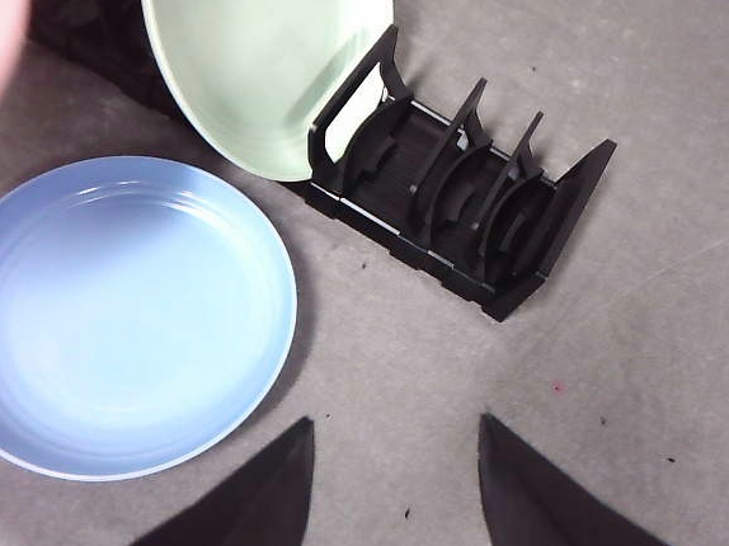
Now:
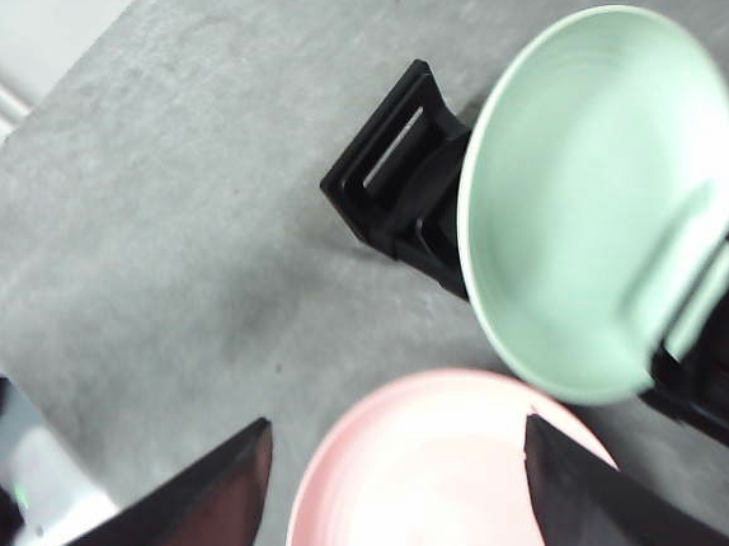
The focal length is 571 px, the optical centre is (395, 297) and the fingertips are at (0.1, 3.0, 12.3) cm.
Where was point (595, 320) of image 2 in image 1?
[268, 119]
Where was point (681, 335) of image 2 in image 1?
[336, 140]
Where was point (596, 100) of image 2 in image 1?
out of view
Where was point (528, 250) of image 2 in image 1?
[212, 45]
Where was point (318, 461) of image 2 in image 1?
out of view
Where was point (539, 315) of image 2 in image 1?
[218, 96]
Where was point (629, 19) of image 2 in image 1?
out of view
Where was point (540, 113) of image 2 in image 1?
out of view
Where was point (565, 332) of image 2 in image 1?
[242, 121]
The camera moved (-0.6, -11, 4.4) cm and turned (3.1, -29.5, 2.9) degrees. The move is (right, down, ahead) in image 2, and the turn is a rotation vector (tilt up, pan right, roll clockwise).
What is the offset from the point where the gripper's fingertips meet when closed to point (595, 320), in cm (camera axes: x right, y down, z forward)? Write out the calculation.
Same point in image 1: (268, 119)
Lens distortion: small
Corrected for the turn = (268, 119) rotated by (-3.1, 29.5, -2.9) degrees = (560, 149)
Shift in y = 149 - 320 = -171 px
Pixels from centre = 149 - 297 = -148 px
Depth = (focal length × move down - pixels from centre × move ahead) / shift = (571 × (-11) - (-148) × 4.4) / (-171) = (-6281 - (-651.2)) / (-171) = -5629.8 / (-171) = 32.9 cm
Right of the camera = (x - centre x) × depth / focal length = (595 - 395) × 32.9 / 571 = 11.5 cm
Down from the camera = (y - centre y) × depth / focal length = (320 - 297) × 32.9 / 571 = 1.3 cm
Offset = (right, down, depth) - fingertips = (11.5, 1.3, 32.9) - (0.1, 3.0, 12.3) = (11.4, -1.7, 20.6) cm
Would the fingertips close on that exact spot? no
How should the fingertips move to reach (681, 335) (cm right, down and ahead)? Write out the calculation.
Same point in image 1: (336, 140)
Lens distortion: small
Corrected for the turn = (336, 140) rotated by (-3.1, 29.5, -2.9) degrees = (635, 158)
Shift in y = 158 - 335 = -177 px
Pixels from centre = 158 - 297 = -139 px
Depth = (focal length × move down - pixels from centre × move ahead) / shift = (571 × (-11) - (-139) × 4.4) / (-177) = (-6281 - (-611.6)) / (-177) = -5669.4 / (-177) = 32.0 cm
Right of the camera = (x - centre x) × depth / focal length = (681 - 395) × 32.0 / 571 = 16.0 cm
Down from the camera = (y - centre y) × depth / focal length = (335 - 297) × 32.0 / 571 = 2.1 cm
Offset = (right, down, depth) - fingertips = (16.0, 2.1, 32.0) - (0.1, 3.0, 12.3) = (15.9, -0.9, 19.7) cm
Would the fingertips close on that exact spot? no
